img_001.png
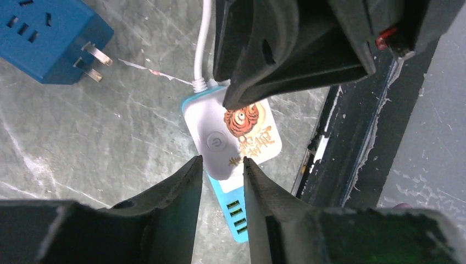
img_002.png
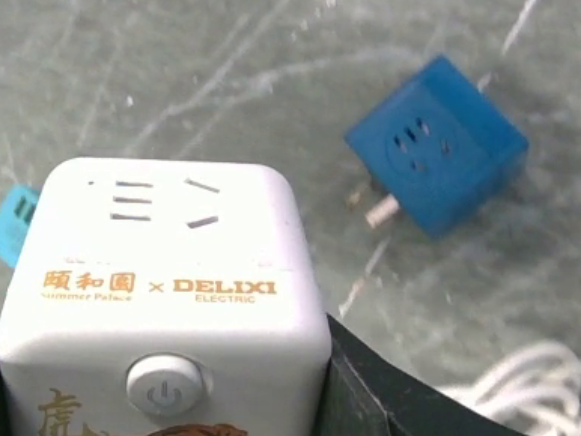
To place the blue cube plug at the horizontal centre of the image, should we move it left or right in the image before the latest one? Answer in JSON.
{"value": "right"}

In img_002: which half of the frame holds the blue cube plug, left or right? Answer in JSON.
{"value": "right"}

